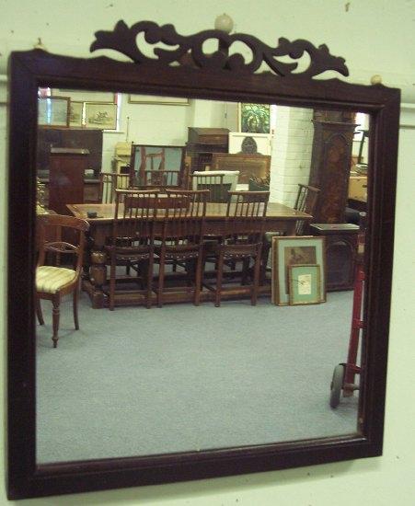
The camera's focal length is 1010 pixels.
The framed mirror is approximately 63 cm in width.
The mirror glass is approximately 54 cm in width.
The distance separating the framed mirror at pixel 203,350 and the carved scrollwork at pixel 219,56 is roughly 48 cm.
